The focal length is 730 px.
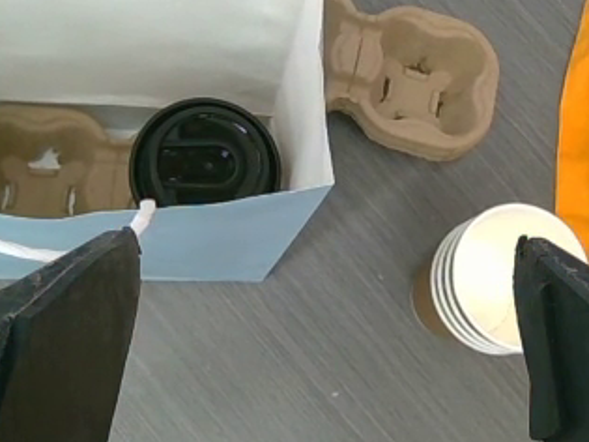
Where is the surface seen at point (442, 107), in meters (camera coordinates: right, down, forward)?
(0.115, -0.088, 0.558)

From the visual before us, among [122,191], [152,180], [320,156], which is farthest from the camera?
[122,191]

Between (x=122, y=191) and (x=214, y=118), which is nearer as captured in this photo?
(x=214, y=118)

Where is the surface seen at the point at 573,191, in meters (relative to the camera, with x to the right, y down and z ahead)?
(0.228, -0.024, 0.586)

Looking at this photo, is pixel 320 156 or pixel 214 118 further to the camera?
pixel 214 118

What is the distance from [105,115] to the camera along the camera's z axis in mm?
514

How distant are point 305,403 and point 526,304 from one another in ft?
1.329

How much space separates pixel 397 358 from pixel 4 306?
461 mm

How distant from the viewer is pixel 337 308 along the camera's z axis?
1.780 feet

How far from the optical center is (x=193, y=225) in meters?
0.320

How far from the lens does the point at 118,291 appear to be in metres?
0.138

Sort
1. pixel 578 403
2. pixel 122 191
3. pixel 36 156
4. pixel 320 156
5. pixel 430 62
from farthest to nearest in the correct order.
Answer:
pixel 430 62 → pixel 36 156 → pixel 122 191 → pixel 320 156 → pixel 578 403

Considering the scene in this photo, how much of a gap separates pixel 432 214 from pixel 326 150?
0.300 metres

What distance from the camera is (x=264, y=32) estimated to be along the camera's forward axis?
1.307 ft

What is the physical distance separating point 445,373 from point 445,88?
0.216 meters

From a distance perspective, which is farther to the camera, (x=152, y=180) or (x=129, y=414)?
(x=129, y=414)

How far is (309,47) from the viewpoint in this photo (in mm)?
323

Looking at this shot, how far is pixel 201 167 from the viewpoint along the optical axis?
0.423m

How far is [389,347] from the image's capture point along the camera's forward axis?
543 millimetres

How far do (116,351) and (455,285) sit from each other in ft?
1.035

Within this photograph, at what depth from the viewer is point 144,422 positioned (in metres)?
0.508

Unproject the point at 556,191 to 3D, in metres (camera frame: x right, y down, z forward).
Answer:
(0.215, -0.024, 0.589)

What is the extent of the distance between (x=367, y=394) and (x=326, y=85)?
0.223 metres
